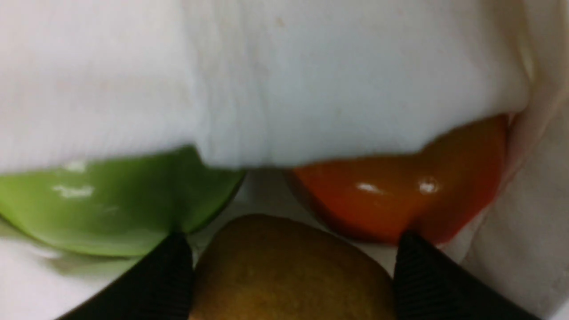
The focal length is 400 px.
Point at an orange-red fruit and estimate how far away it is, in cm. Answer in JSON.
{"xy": [399, 190], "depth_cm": 10.7}
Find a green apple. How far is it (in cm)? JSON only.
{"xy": [111, 209], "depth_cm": 10.3}
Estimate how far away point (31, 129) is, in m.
0.092
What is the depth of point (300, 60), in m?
0.095
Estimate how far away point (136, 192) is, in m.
0.103
